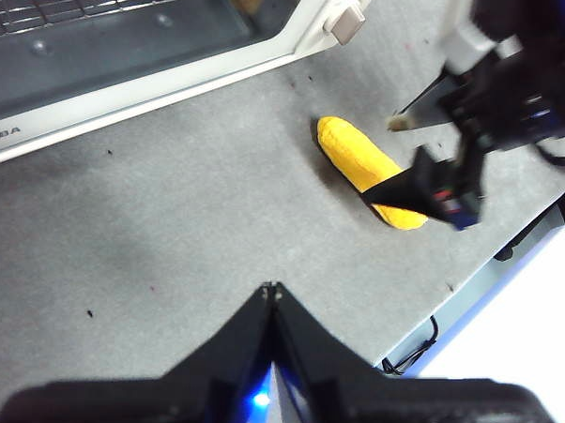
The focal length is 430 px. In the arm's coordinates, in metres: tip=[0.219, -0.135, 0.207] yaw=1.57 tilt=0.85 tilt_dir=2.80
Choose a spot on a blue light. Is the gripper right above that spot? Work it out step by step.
Blue light: at (261, 400)
Spot straight below the gripper: (172, 367)
Offset right in the image ≈ -0.009 m, after correcting for the viewing angle (in raw pixels, the point is right of the landing spot)
Offset up in the image ≈ -0.023 m
Image right, in the arm's axes = (cos(yaw), sin(yaw)) = (cos(1.57), sin(1.57)) = (0.001, 1.000)
Image up, in the arm's axes = (-sin(yaw), cos(yaw)) = (-1.000, 0.001)
Move = offset right × image right + offset up × image up = -0.009 × (0.001, 1.000) + (-0.023) × (-1.000, 0.001) = (0.023, -0.009) m
New position = tip + move = (0.219, -0.135) + (0.023, -0.009) = (0.242, -0.144) m
Length of the move = √(0.023² + (-0.009)²) = 0.025 m
Lined up (within 0.02 m)? 0.025 ≥ 0.02, so no
